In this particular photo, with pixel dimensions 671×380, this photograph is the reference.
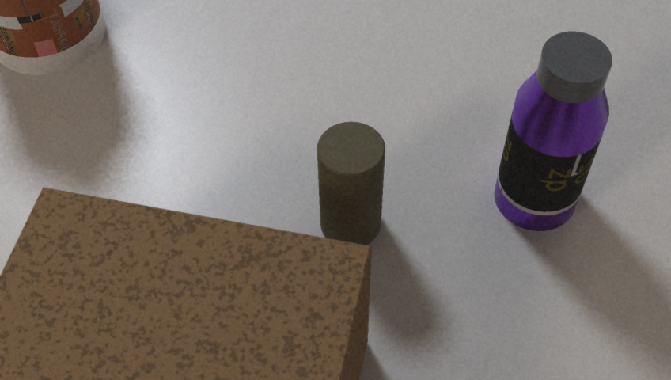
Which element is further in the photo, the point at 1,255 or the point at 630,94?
the point at 630,94

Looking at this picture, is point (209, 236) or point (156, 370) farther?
point (209, 236)

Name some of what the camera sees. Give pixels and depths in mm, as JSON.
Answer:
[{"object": "cylinder", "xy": [350, 182], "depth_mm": 415}]

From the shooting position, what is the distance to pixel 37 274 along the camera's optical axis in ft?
1.163

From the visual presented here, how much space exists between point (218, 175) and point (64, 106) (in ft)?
0.339

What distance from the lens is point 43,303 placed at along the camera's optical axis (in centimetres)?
34.7

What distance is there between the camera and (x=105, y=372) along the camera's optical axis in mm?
331

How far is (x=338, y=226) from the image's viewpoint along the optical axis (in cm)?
44.7

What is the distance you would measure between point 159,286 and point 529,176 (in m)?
0.186

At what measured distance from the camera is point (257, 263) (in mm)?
356

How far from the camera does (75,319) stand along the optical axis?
1.126 feet

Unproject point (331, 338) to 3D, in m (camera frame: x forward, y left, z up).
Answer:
(0.338, 0.001, -0.055)

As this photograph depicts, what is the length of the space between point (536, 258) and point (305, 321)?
16.3 centimetres

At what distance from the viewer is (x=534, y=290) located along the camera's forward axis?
448 mm

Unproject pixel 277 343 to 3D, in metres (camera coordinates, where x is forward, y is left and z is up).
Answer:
(0.337, 0.021, -0.057)

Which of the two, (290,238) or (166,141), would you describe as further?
(166,141)

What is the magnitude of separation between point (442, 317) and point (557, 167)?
9.0cm

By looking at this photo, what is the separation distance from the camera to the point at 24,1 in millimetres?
486
